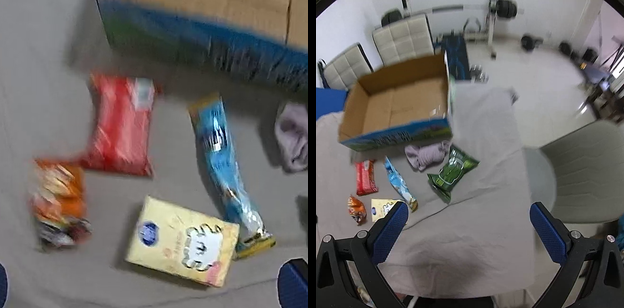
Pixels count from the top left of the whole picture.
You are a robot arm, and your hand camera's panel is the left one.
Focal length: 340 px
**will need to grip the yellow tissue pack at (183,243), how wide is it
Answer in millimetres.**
57 millimetres

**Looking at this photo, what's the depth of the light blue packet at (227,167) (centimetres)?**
29.5 centimetres

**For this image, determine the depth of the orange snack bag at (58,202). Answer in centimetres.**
29.3 centimetres

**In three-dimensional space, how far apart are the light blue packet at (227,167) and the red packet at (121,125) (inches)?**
4.0 inches

